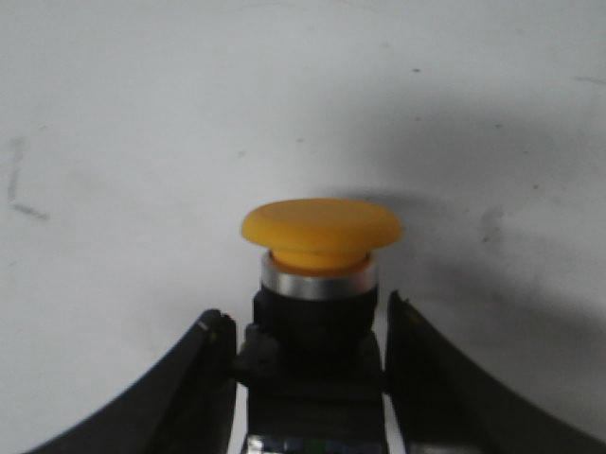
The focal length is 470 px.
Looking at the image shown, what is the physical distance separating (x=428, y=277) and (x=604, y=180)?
6.2 cm

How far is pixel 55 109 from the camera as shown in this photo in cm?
18.5

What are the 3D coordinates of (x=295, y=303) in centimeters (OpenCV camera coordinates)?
(-0.1, 1.9, 10.4)

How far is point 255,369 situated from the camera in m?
0.091

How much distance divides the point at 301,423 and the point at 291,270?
0.033 m

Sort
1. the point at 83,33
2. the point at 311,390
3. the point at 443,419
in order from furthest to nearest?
the point at 83,33, the point at 311,390, the point at 443,419

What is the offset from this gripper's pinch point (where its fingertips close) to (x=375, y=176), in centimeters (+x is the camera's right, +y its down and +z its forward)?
(2.3, -4.6, 4.6)

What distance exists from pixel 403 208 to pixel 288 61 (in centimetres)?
6.5

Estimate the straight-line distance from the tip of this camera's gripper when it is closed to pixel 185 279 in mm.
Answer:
83

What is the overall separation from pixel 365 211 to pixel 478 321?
0.244 ft

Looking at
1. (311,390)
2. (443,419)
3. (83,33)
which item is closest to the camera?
(443,419)

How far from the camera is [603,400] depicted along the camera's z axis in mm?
156

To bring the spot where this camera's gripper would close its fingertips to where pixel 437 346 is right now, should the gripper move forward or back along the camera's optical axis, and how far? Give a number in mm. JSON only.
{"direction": "back", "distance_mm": 26}

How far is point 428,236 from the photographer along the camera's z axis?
0.529ft

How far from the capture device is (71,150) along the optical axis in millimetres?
187

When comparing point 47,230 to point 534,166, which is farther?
point 47,230

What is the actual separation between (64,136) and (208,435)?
158 mm

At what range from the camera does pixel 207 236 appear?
179 millimetres

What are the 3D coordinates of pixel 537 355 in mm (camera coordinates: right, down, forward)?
(80, 47, 159)

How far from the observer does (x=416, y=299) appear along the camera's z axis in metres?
0.165

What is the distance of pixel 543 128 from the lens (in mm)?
149

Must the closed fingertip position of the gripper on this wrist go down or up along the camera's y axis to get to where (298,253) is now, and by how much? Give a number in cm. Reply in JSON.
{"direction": "up", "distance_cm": 2.3}

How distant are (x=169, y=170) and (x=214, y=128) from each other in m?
0.024

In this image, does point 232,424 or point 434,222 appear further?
point 434,222

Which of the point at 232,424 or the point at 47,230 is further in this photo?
the point at 47,230

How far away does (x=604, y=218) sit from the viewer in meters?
0.148

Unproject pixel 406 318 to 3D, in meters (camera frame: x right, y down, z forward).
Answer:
(0.024, 0.023, 0.106)
